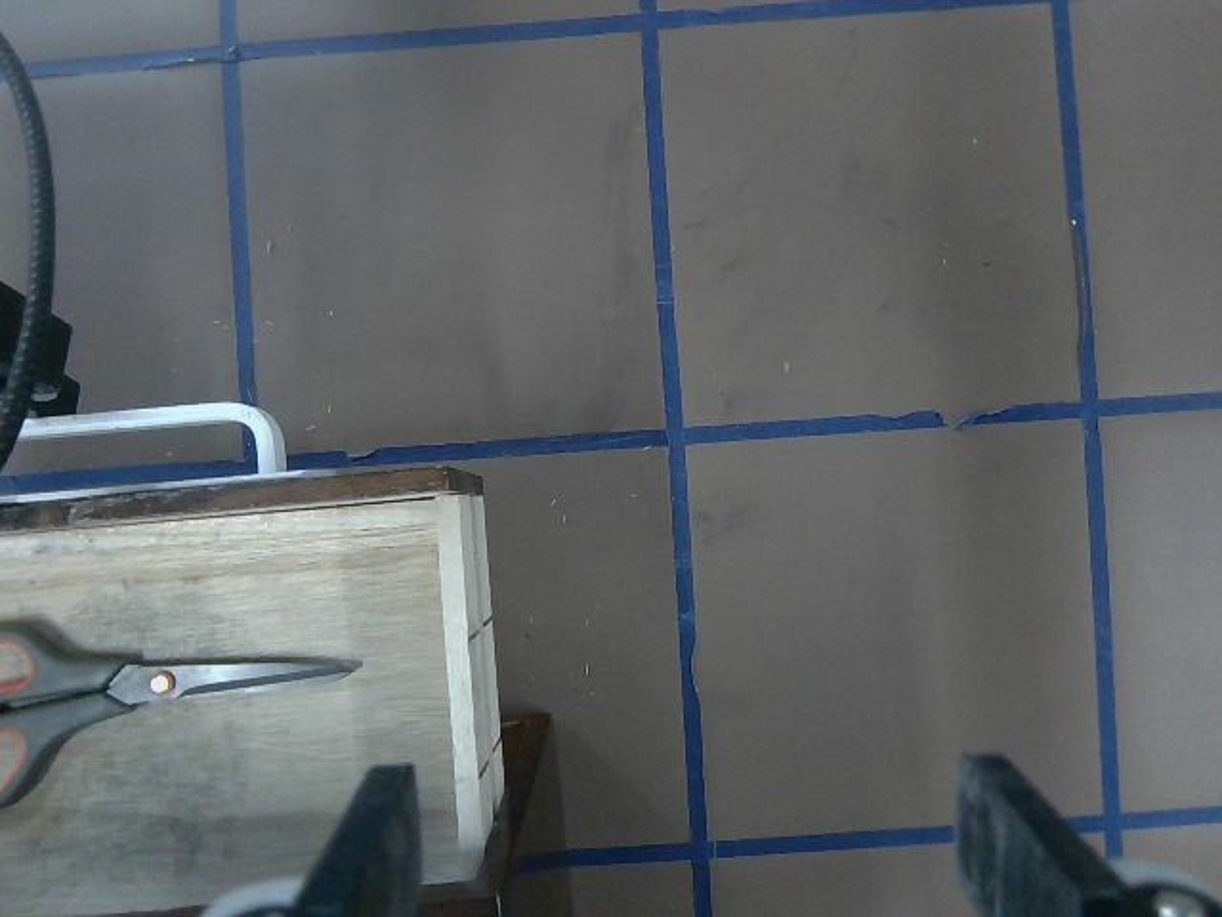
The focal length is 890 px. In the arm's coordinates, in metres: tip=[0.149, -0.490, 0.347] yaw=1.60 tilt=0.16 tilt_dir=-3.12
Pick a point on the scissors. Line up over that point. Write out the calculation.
Scissors: at (62, 688)
Going straight down, the gripper lands at: (643, 598)
Gap right in the image ≈ -0.217 m
Gap up in the image ≈ -0.011 m
Image right, in the arm's axes = (cos(yaw), sin(yaw)) = (cos(1.60), sin(1.60)) = (-0.029, 1.000)
Image up, in the arm's axes = (-sin(yaw), cos(yaw)) = (-1.000, -0.029)
Move = gap right * image right + gap up * image up = -0.217 * (-0.029, 1.000) + (-0.011) * (-1.000, -0.029) = (0.017, -0.217) m
Target = tip + move = (0.149, -0.490) + (0.017, -0.217) = (0.166, -0.707) m
Distance to move = sqrt(0.017^2 + (-0.217)^2) = 0.218 m
Lined up before the move (within 0.02 m)? 0.218 >= 0.02, so no
